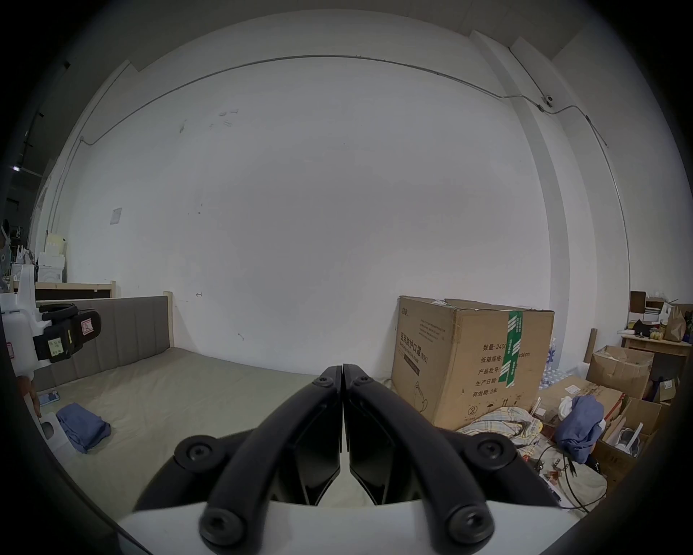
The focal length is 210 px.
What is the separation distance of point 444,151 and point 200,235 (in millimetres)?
1769

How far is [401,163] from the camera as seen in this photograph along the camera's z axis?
115.9 cm

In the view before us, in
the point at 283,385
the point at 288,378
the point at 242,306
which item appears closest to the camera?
the point at 283,385

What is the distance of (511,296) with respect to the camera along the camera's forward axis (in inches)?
46.11

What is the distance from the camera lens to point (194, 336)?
1094mm

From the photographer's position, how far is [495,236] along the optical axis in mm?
1168

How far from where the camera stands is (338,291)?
113.6cm

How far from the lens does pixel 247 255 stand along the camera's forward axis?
44.28 inches

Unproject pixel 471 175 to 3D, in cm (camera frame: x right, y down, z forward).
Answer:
(89.0, -73.2, 117.0)

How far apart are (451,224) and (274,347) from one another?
1.316m

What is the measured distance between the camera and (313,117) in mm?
1155

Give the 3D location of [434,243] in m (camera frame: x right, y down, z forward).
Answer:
(0.531, -0.208, 1.156)

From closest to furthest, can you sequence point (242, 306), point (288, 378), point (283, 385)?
point (283, 385), point (288, 378), point (242, 306)

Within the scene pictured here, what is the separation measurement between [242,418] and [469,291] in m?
1.379

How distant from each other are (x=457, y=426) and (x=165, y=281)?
1.844 metres

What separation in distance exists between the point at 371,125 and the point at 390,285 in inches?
43.18

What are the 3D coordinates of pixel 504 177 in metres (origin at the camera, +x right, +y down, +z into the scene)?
(1.242, -0.790, 1.179)

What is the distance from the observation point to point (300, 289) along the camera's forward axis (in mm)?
1130

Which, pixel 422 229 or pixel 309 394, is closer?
pixel 309 394

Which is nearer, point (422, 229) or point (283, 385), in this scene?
point (283, 385)

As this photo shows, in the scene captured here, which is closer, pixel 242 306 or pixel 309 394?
pixel 309 394

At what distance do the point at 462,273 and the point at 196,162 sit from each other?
81.42 inches

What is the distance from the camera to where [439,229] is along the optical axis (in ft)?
3.798
